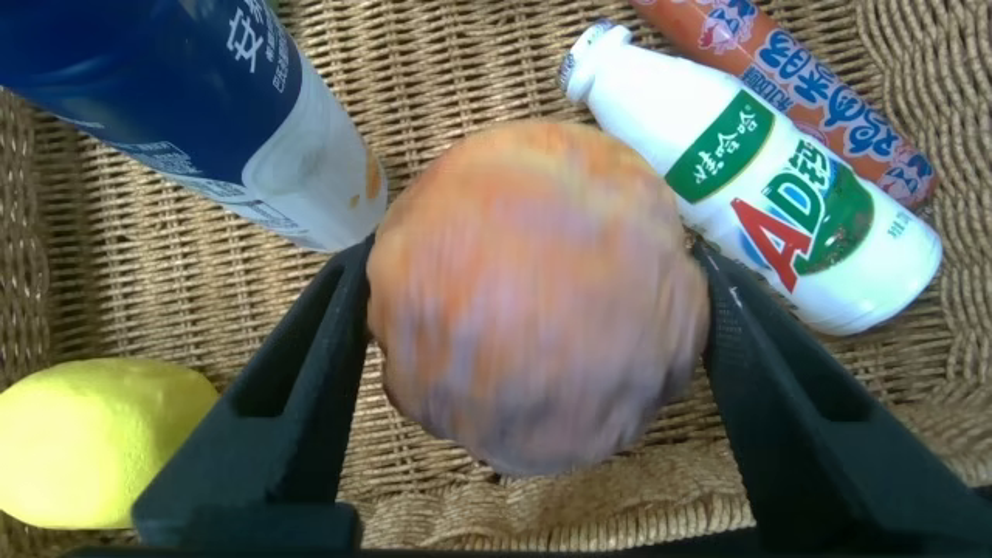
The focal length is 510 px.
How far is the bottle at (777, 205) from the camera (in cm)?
17.9
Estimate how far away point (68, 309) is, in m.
0.23
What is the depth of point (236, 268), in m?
0.23
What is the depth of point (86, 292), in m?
0.23
